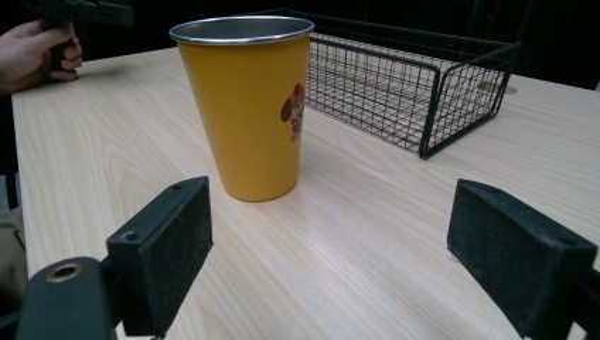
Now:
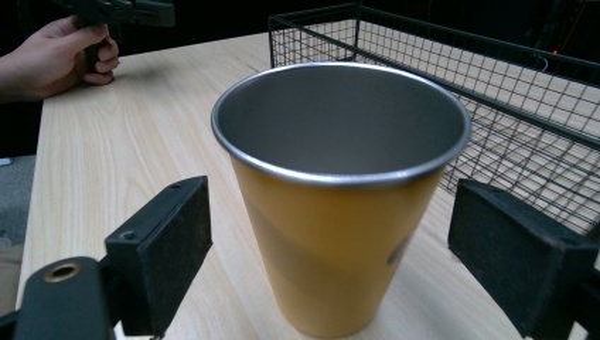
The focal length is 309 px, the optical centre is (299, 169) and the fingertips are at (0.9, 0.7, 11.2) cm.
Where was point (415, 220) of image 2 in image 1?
[296, 77]
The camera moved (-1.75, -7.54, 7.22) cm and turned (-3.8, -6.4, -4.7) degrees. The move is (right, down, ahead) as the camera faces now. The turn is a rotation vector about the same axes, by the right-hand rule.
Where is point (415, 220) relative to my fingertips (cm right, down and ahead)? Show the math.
Match in image 1: (296, 77)
Lens distortion: small
With the camera's turn undone = (296, 77) rotated by (3.8, 6.4, 4.7) degrees = (340, 55)
Shift in y = 55 − 220 = -165 px
Pixels from centre = 55 − 169 = -114 px
Depth = (focal length × move down − pixels from centre × move ahead) / shift = (309 × (-7.54) − (-114) × 7.22) / (-165) = (-2329.86 − (-823.08)) / (-165) = -1506.78 / (-165) = 9.1 cm
Right of the camera = (x − centre x) × depth / focal length = (415 − 299) × 9.1 / 309 = 3.4 cm
Down from the camera = (y − centre y) × depth / focal length = (220 − 169) × 9.1 / 309 = 1.5 cm
From the fingertips = (right, down, depth) − fingertips = (3.4, 1.5, 9.1) − (0.9, 0.7, 11.2) = (2.5, 0.8, -2.1) cm
Between the fingers? maybe
